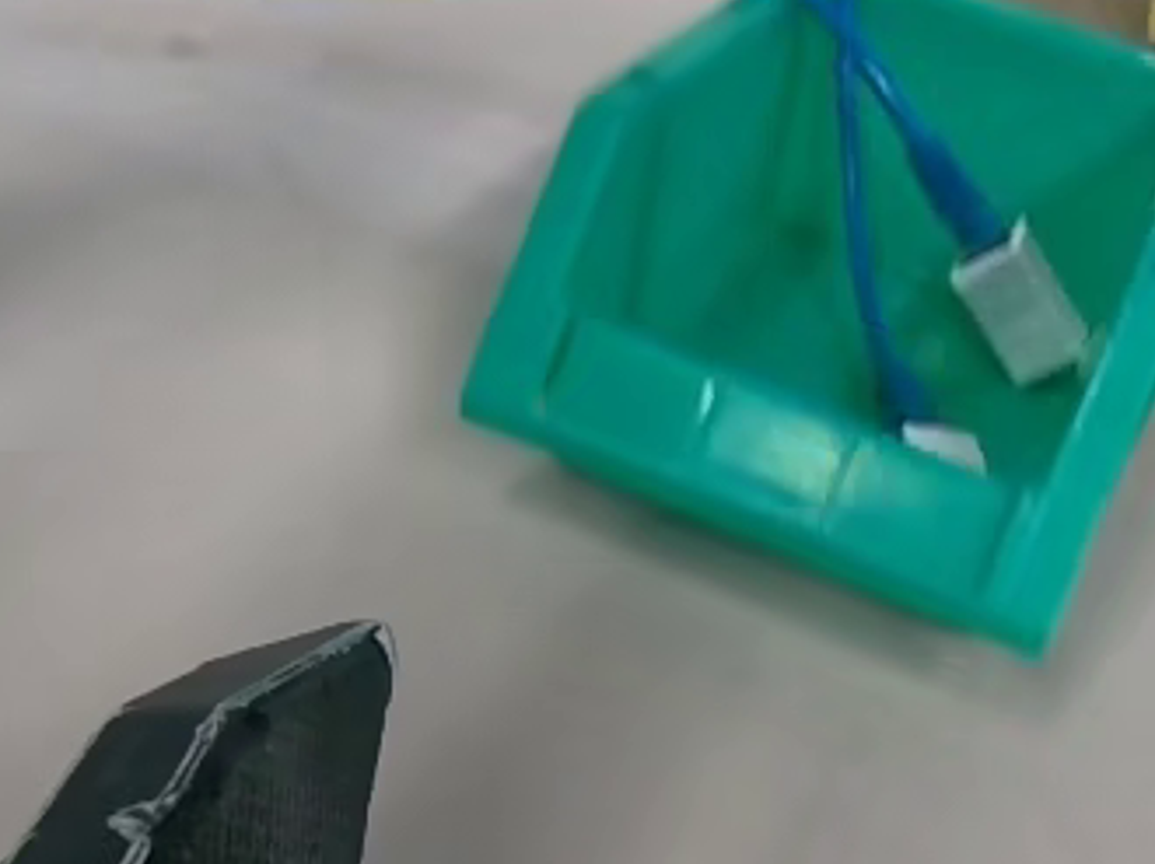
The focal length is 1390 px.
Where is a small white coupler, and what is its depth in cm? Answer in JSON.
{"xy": [1023, 309], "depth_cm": 32.3}
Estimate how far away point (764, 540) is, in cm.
26.1
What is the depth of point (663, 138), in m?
0.273
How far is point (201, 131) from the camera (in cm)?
37.4
